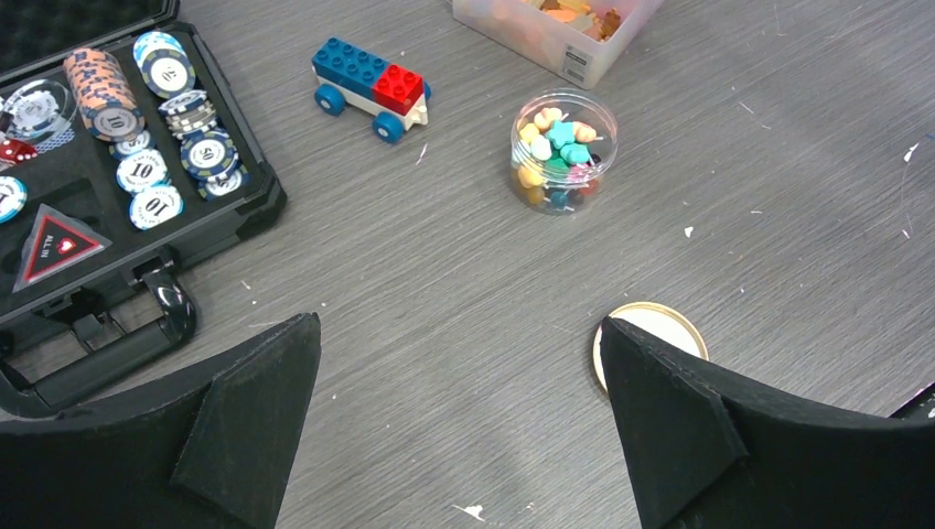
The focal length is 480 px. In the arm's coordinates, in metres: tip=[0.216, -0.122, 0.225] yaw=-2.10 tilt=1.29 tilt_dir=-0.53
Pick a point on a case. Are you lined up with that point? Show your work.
Case: pixel (66, 303)
Going straight down, the gripper lands at: (464, 412)
Error right in the image ~ -0.276 m
Error up in the image ~ 0.066 m
Image right, in the arm's axes = (cos(yaw), sin(yaw)) = (cos(-2.10), sin(-2.10)) = (-0.505, -0.863)
Image up, in the arm's axes = (-sin(yaw), cos(yaw)) = (0.863, -0.505)
Move = error right * image right + error up * image up = -0.276 * (-0.505, -0.863) + 0.066 * (0.863, -0.505) = (0.196, 0.205) m
New position = tip + move = (0.216, -0.122) + (0.196, 0.205) = (0.412, 0.083) m
Distance to move = sqrt(0.196**2 + 0.205**2) = 0.284 m
Lined up (within 0.02 m)? 0.284 >= 0.02, so no
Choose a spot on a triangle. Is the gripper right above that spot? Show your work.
Triangle: pixel (63, 241)
Going straight down, the gripper lands at: (464, 412)
Error right in the image ~ -0.290 m
Error up in the image ~ 0.111 m
Image right, in the arm's axes = (cos(yaw), sin(yaw)) = (cos(-2.10), sin(-2.10)) = (-0.505, -0.863)
Image up, in the arm's axes = (-sin(yaw), cos(yaw)) = (0.863, -0.505)
Move = error right * image right + error up * image up = -0.290 * (-0.505, -0.863) + 0.111 * (0.863, -0.505) = (0.242, 0.194) m
New position = tip + move = (0.216, -0.122) + (0.242, 0.194) = (0.458, 0.072) m
Distance to move = sqrt(0.242**2 + 0.194**2) = 0.310 m
Lined up (within 0.02 m)? 0.310 >= 0.02, so no
